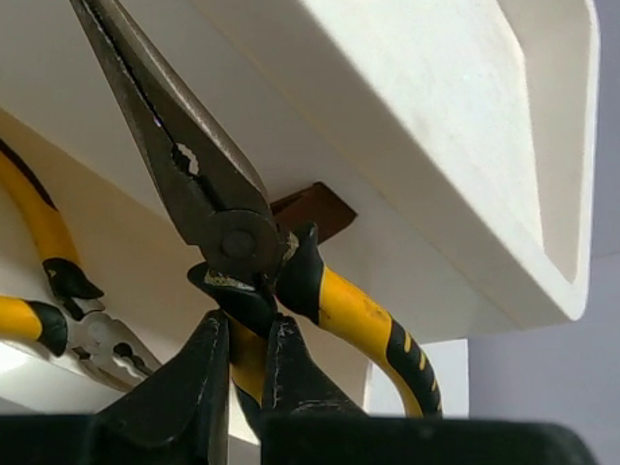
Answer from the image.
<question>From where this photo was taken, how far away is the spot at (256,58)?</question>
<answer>12.5 cm</answer>
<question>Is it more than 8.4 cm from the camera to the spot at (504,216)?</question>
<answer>yes</answer>
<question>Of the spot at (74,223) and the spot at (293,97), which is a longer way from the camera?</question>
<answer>the spot at (74,223)</answer>
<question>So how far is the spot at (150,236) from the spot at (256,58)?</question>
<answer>15.7 cm</answer>
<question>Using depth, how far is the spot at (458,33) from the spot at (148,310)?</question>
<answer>18.6 cm</answer>
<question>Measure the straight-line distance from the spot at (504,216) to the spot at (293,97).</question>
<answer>8.8 cm</answer>
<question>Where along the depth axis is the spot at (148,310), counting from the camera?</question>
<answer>25.0 cm</answer>
